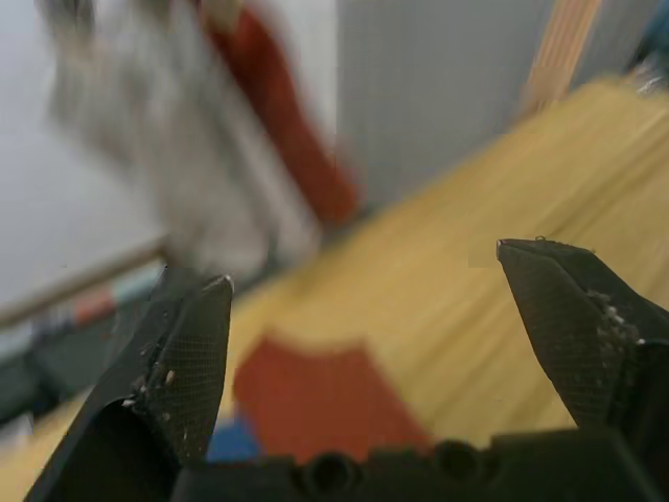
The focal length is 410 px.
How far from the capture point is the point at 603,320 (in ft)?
0.215

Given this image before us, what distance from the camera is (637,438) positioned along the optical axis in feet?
0.200

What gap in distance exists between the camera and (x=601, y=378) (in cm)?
6.7

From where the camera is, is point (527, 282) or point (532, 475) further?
point (527, 282)

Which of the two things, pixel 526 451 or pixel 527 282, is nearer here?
pixel 526 451

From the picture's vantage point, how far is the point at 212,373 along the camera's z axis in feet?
0.280

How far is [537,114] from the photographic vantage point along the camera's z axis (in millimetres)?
521

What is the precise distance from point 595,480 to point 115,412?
64 mm

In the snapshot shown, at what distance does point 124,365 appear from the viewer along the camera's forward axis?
65 mm

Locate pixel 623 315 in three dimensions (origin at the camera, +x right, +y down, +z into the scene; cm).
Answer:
(4.5, 1.0, 6.4)

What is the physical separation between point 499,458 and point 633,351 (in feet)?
0.088

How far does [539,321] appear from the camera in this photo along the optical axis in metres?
0.087

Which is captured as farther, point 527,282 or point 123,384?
point 527,282

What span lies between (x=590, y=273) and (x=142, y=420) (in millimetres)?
80

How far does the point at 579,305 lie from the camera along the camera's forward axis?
2.80 inches

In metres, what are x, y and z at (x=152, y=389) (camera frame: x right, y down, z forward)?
(-0.028, 0.021, 0.061)

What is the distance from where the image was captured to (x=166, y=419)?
0.064m

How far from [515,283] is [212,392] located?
0.073 metres

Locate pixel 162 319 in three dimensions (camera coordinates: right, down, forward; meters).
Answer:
(-0.032, 0.013, 0.075)

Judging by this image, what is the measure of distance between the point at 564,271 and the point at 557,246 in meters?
0.014
